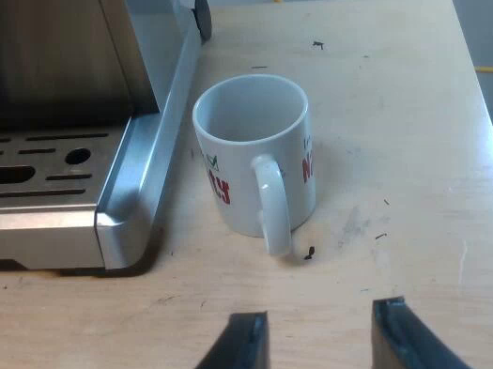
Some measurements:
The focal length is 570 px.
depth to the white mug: 44.6 cm.
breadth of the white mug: 7.6 cm.
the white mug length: 12.0 cm.
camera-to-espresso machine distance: 44.1 cm.
